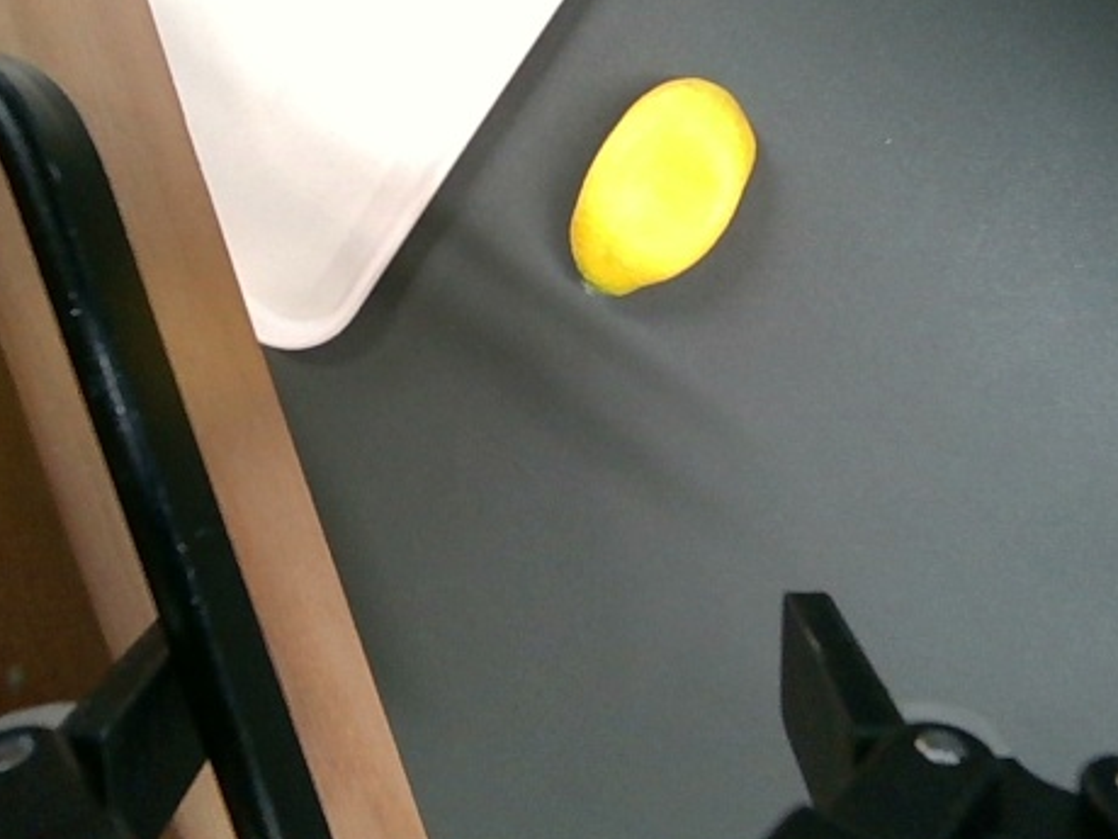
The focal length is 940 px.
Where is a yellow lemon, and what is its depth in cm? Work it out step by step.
Pixel: (667, 178)
Edges: (610, 292), (715, 83)
Apparent size = √((715 - 610)² + (292 - 83)²) = 234 px
True size ≈ 8.5 cm
Depth = focal length × true size / apparent size = 940 × 8.5 / 234 = 34.1 cm
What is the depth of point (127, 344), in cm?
12.4
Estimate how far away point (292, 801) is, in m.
0.126
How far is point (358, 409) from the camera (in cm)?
40.6
